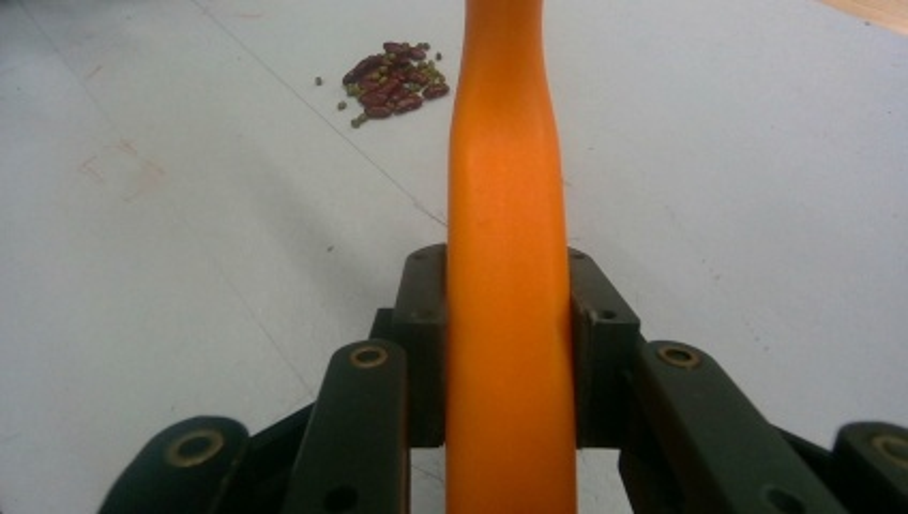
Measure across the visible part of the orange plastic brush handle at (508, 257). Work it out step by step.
Physical span ≈ 2.2 cm
Endpoints: (448, 257), (566, 257)
Span in the image = 566 - 448 = 118 px
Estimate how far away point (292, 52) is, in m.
0.29
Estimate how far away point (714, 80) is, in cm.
27.1
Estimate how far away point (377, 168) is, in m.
0.24
